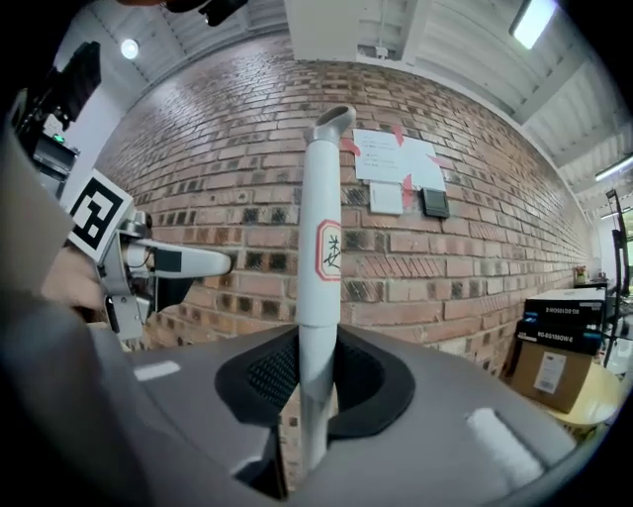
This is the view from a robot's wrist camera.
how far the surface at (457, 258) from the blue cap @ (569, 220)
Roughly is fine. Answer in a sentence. I can't find the blue cap in this picture.
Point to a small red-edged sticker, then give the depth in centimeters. (329, 250), 9 cm
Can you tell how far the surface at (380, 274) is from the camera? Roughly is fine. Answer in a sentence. Seen from the camera, the surface at (380, 274) lies at a depth of 34 cm.
